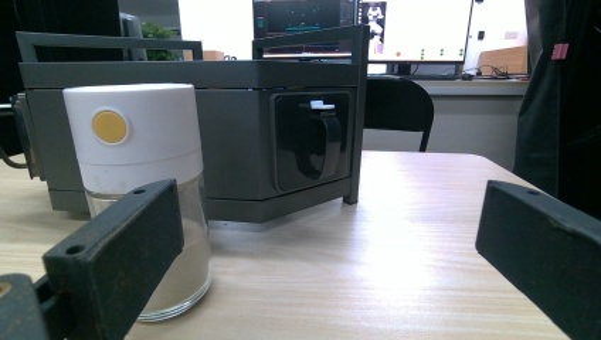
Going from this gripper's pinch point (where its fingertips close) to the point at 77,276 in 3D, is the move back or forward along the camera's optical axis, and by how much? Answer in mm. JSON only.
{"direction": "back", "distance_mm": 56}

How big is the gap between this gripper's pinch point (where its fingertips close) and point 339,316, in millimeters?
100

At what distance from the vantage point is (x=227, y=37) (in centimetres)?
358.6

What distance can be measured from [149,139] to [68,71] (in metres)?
0.161

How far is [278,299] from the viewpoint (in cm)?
18.9

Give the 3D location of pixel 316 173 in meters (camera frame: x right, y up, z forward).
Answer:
(0.014, -0.003, 0.264)

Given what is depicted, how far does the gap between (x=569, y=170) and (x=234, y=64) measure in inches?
56.47

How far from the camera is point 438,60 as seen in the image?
1.710m

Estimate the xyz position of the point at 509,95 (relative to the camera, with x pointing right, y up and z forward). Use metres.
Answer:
(1.002, 0.355, 1.464)

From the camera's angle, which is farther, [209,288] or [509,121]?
[509,121]

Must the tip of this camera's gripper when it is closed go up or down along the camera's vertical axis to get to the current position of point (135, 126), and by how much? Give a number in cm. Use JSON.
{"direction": "up", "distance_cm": 2.8}

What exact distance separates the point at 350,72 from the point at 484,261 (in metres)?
0.187

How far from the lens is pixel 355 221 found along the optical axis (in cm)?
29.4

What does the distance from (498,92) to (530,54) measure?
26.8 centimetres

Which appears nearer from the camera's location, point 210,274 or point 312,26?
point 210,274

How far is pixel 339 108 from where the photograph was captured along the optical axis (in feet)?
0.897

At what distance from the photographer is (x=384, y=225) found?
0.283 m

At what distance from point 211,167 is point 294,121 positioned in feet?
0.252

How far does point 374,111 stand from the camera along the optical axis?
1016 millimetres

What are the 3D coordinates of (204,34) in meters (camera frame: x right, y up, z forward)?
(-1.139, 1.620, 3.679)

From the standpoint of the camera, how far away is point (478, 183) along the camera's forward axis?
1.307ft

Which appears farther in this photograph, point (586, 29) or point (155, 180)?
point (586, 29)

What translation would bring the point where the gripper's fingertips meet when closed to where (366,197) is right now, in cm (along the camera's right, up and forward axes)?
(6.7, -2.5, 24.3)

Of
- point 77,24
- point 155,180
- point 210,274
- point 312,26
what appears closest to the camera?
point 155,180

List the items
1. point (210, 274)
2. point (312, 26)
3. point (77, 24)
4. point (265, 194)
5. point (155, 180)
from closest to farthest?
1. point (155, 180)
2. point (210, 274)
3. point (265, 194)
4. point (77, 24)
5. point (312, 26)

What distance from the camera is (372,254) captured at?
0.778 ft

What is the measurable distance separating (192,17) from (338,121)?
405.5 cm
